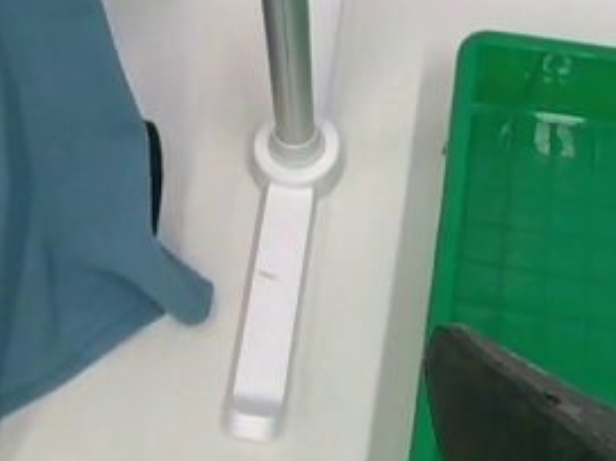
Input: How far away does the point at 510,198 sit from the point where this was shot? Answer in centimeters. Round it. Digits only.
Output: 59
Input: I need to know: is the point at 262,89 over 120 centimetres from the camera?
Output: No.
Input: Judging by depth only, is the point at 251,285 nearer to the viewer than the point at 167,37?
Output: Yes.
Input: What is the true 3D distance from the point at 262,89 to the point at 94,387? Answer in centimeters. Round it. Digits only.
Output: 24
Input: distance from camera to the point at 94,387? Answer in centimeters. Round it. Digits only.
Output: 52
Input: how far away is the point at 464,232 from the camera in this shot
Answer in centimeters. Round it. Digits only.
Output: 58
